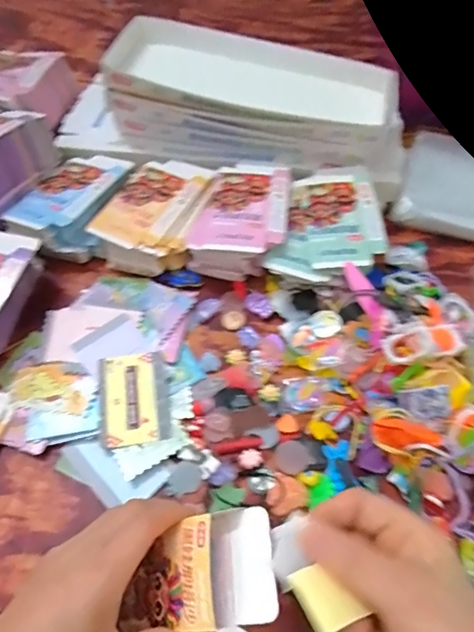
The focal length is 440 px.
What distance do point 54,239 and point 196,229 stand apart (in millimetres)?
159

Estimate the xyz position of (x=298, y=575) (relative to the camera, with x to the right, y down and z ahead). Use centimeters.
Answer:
(3.2, 13.4, 22.5)

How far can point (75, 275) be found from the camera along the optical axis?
1.661 ft

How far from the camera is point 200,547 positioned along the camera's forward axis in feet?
0.929

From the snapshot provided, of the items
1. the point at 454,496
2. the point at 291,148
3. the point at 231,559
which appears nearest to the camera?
the point at 231,559

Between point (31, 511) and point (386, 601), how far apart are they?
0.291 meters

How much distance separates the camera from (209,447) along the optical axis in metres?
0.396

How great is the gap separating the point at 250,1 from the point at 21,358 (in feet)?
2.993

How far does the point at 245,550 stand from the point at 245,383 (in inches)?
6.50

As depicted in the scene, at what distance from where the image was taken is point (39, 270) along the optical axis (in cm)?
50.1

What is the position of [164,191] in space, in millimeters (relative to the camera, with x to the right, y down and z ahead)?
(-86, -147, 518)

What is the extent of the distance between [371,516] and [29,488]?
288 millimetres

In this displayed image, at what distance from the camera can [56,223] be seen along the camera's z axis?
47.6 cm

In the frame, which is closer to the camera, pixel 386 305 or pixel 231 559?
pixel 231 559

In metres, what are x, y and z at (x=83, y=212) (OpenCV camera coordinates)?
(-0.175, -0.118, 0.496)

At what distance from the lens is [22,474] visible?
15.03 inches

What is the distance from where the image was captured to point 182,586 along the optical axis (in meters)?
0.281

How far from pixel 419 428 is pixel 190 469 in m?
0.203

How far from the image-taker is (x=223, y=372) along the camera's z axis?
0.437 m

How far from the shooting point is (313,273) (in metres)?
0.459

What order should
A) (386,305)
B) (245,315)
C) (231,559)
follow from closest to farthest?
(231,559)
(386,305)
(245,315)

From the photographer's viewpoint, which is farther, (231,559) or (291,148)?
(291,148)

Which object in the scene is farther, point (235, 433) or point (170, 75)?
point (170, 75)
